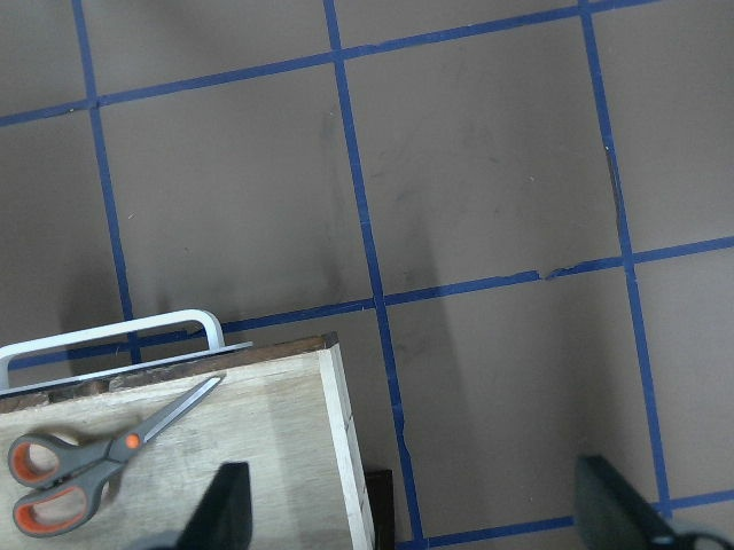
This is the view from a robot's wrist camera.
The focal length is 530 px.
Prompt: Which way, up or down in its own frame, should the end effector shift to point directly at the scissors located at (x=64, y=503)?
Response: down

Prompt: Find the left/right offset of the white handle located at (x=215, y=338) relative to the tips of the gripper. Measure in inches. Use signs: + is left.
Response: 4.7

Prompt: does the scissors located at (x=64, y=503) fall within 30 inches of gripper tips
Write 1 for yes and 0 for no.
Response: 1

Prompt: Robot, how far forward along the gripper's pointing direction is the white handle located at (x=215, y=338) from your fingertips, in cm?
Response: 21.1

